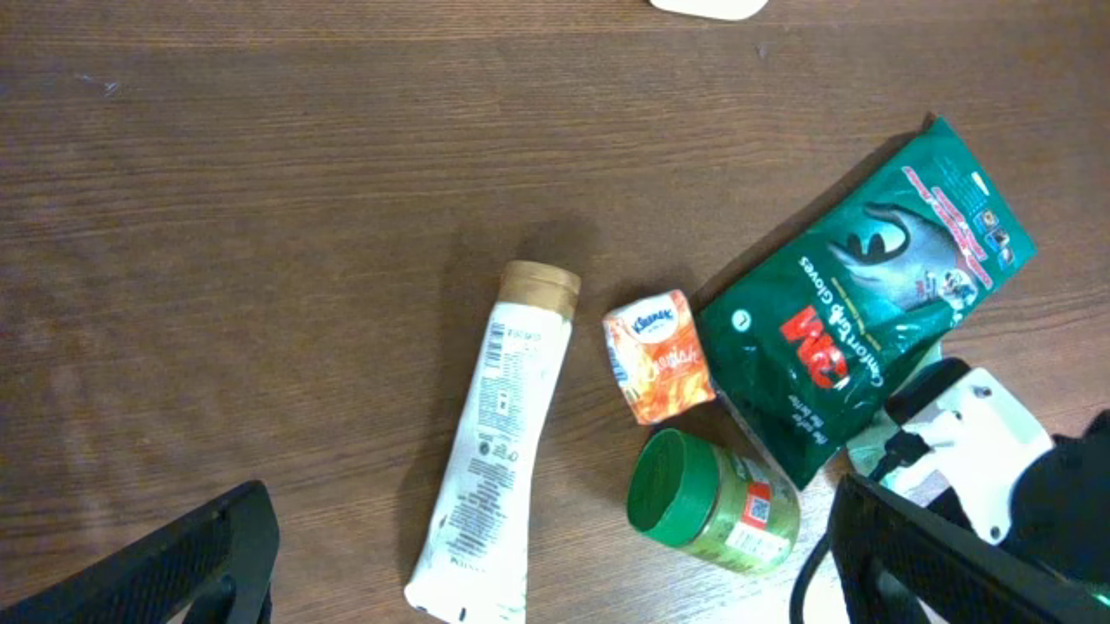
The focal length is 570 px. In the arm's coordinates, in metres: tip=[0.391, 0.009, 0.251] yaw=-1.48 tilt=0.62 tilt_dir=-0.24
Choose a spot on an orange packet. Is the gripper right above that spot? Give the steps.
Orange packet: at (656, 357)
Going straight down, the gripper lands at: (457, 416)
Offset right in the picture ≈ 0.120 m
Offset up in the picture ≈ 0.037 m
Picture right, in the arm's axes = (cos(yaw), sin(yaw)) = (cos(-1.48), sin(-1.48)) = (0.091, -0.996)
Picture up, in the arm's axes = (-sin(yaw), cos(yaw)) = (0.996, 0.091)
Move = offset right · picture right + offset up · picture up = 0.120 · (0.091, -0.996) + 0.037 · (0.996, 0.091) = (0.048, -0.116) m
New position = tip + move = (0.391, 0.009) + (0.048, -0.116) = (0.439, -0.107) m
Length of the move = √(0.048² + (-0.116)²) = 0.126 m
Lined up (within 0.02 m)? 0.126 ≥ 0.02, so no
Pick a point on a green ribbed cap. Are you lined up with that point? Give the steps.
Green ribbed cap: at (677, 477)
Going straight down, the gripper lands at: (457, 416)
Offset right in the picture ≈ 0.120 m
Offset up in the picture ≈ -0.031 m
Picture right, in the arm's axes = (cos(yaw), sin(yaw)) = (cos(-1.48), sin(-1.48)) = (0.091, -0.996)
Picture up, in the arm's axes = (-sin(yaw), cos(yaw)) = (0.996, 0.091)
Move = offset right · picture right + offset up · picture up = 0.120 · (0.091, -0.996) + (-0.031) · (0.996, 0.091) = (-0.020, -0.122) m
New position = tip + move = (0.391, 0.009) + (-0.020, -0.122) = (0.371, -0.113) m
Length of the move = √((-0.020)² + (-0.122)²) = 0.124 m
Lined up (within 0.02 m)? 0.124 ≥ 0.02, so no
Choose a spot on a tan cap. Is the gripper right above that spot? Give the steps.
Tan cap: at (538, 285)
Going straight down, the gripper lands at: (457, 416)
Offset right in the picture ≈ 0.040 m
Offset up in the picture ≈ 0.077 m
Picture right, in the arm's axes = (cos(yaw), sin(yaw)) = (cos(-1.48), sin(-1.48)) = (0.091, -0.996)
Picture up, in the arm's axes = (-sin(yaw), cos(yaw)) = (0.996, 0.091)
Move = offset right · picture right + offset up · picture up = 0.040 · (0.091, -0.996) + 0.077 · (0.996, 0.091) = (0.080, -0.033) m
New position = tip + move = (0.391, 0.009) + (0.080, -0.033) = (0.471, -0.024) m
Length of the move = √(0.080² + (-0.033)²) = 0.087 m
Lined up (within 0.02 m)? 0.087 ≥ 0.02, so no
